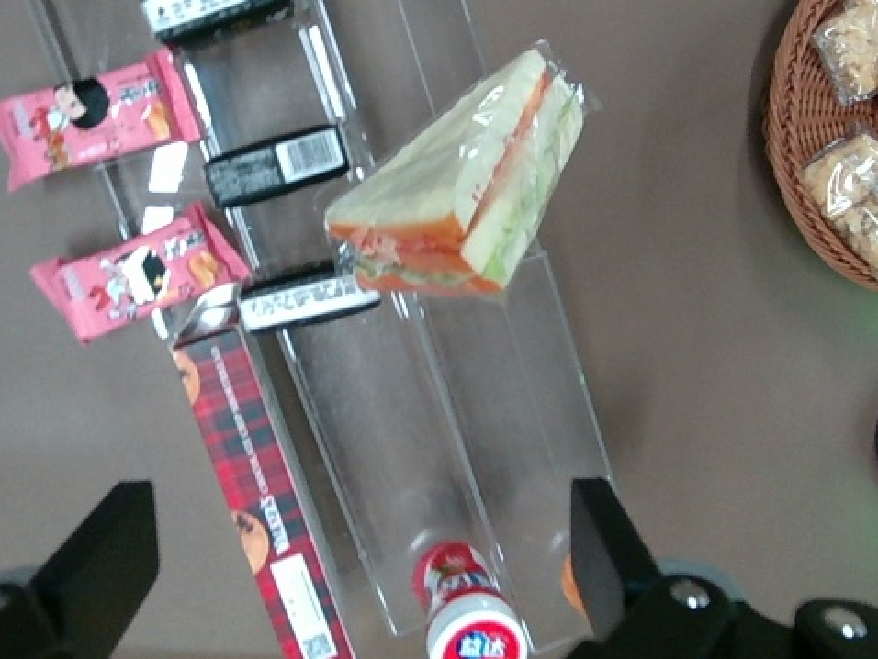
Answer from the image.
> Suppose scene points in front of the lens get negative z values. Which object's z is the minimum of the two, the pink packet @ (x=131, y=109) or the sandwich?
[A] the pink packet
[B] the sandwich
A
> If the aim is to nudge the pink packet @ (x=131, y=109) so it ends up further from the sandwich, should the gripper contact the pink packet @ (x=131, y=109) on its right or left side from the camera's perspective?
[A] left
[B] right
B
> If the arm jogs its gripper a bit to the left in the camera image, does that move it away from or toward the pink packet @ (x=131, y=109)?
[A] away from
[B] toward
B
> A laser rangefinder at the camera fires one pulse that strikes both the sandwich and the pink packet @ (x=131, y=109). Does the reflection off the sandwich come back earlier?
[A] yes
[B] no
A
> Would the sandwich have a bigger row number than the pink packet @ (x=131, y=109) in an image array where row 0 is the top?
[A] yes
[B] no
A
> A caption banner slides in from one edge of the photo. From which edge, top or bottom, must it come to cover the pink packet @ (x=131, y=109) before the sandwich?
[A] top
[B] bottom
A
